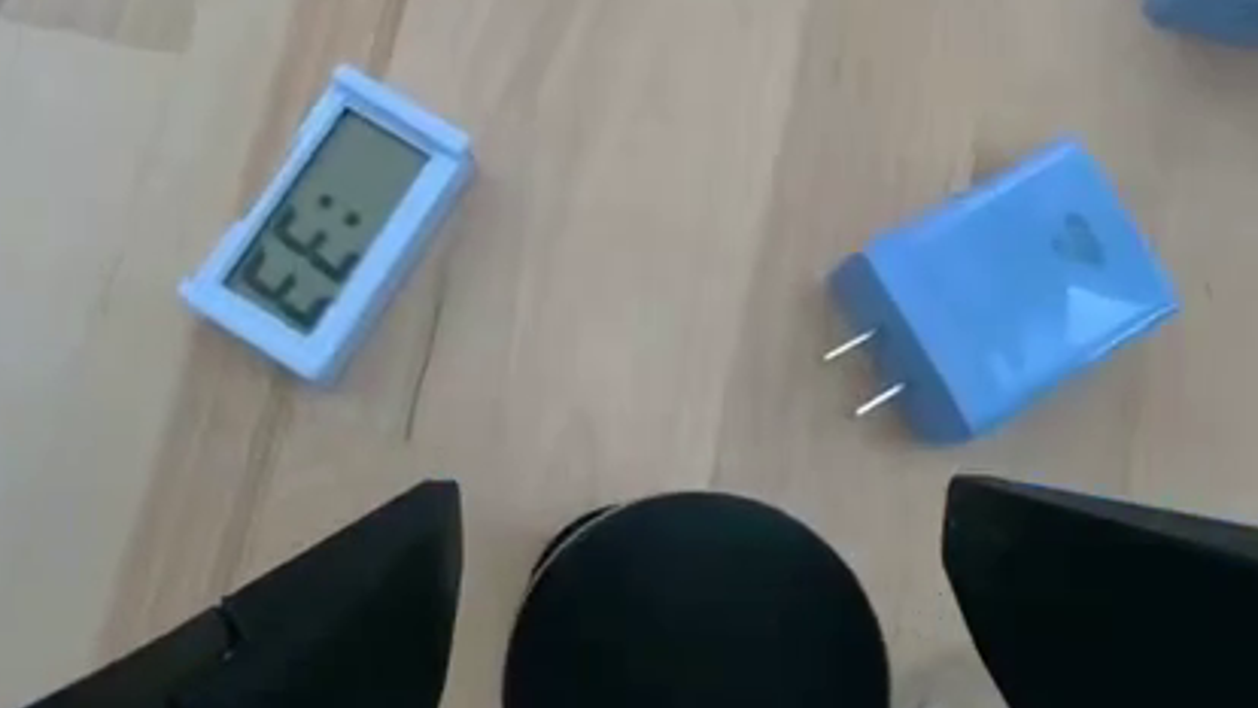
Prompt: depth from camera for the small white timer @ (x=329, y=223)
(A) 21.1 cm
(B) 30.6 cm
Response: A

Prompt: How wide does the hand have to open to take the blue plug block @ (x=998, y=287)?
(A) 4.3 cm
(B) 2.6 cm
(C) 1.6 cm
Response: A

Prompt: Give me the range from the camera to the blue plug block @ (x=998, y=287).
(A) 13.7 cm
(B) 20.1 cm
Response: B

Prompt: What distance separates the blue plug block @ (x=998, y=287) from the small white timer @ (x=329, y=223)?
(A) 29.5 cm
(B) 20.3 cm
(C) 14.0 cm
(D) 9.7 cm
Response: C

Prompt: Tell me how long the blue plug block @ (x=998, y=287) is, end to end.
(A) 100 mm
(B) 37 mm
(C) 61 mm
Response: C

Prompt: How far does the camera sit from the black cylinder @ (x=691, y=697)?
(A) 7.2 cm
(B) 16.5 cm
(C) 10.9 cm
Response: C

